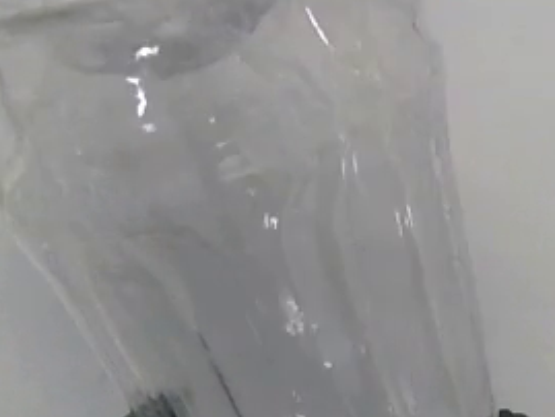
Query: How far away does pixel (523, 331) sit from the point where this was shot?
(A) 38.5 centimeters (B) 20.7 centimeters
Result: (A) 38.5 centimeters
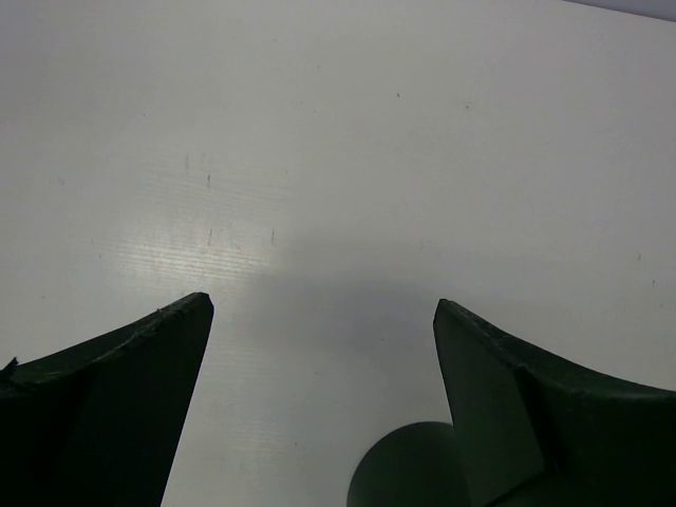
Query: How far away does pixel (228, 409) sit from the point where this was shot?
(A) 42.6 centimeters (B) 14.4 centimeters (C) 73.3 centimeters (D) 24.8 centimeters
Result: (A) 42.6 centimeters
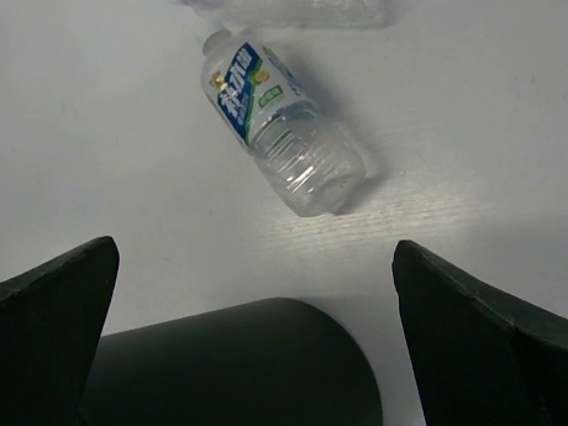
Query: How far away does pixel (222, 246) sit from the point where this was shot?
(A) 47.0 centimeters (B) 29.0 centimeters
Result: (A) 47.0 centimeters
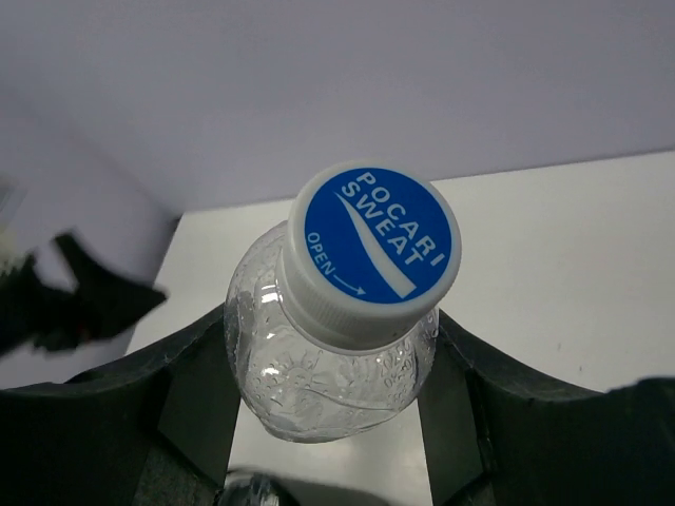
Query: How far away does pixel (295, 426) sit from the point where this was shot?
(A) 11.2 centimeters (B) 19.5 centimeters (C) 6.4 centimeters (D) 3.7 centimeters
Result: (A) 11.2 centimeters
